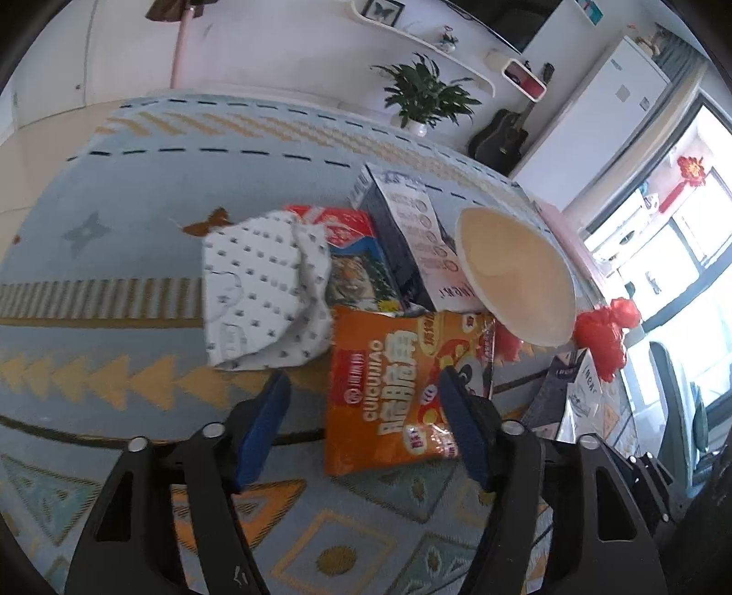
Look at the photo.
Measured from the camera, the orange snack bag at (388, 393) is 11.3 centimeters away.
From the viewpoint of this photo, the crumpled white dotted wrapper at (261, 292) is 12.0 centimeters away.
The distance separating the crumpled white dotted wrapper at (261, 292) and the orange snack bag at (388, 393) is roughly 7.1 centimeters.
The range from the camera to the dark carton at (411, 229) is 16.7 centimeters.
